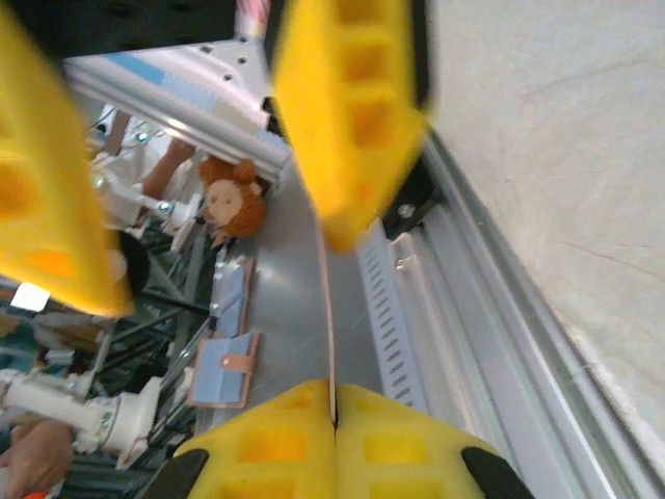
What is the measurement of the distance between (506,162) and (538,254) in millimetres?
86

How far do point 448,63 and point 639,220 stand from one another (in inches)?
11.13

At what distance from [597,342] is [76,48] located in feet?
0.837

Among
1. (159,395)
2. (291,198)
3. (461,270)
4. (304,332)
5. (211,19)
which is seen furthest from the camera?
(159,395)

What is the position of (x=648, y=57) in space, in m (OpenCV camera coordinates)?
(0.192, -0.116, 0.243)

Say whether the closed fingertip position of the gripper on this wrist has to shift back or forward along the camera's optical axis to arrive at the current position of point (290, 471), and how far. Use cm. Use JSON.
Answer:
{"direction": "back", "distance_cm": 3.4}

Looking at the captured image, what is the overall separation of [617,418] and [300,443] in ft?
0.631

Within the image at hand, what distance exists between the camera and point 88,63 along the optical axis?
62.0 centimetres

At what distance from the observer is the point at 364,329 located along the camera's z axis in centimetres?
38.5

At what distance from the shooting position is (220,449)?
2.51 inches

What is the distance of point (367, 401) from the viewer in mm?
80

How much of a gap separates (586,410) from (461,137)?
0.799 feet

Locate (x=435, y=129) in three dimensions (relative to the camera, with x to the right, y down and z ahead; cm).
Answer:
(10.7, -12.0, 40.4)

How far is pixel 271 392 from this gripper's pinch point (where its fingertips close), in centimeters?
43.3

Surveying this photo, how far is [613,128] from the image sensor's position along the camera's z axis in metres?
0.245

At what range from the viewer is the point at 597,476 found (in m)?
0.190

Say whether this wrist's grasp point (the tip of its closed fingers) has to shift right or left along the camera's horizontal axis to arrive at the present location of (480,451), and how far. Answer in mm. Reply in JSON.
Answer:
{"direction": "right", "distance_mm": 22}

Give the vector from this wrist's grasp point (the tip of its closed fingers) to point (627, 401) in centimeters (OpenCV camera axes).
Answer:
(14.0, 3.6, 9.8)

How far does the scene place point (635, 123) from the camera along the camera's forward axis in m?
0.235

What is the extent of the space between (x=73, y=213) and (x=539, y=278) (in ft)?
0.825

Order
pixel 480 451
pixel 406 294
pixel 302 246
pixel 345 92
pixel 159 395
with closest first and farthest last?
1. pixel 480 451
2. pixel 345 92
3. pixel 406 294
4. pixel 302 246
5. pixel 159 395

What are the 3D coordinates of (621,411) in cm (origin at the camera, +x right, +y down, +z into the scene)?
(13.9, 7.6, 19.1)

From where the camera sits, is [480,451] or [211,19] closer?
[480,451]

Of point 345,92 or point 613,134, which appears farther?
point 613,134

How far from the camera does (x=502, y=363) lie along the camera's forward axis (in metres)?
0.252

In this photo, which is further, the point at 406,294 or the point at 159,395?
the point at 159,395

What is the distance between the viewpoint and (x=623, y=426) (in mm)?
188
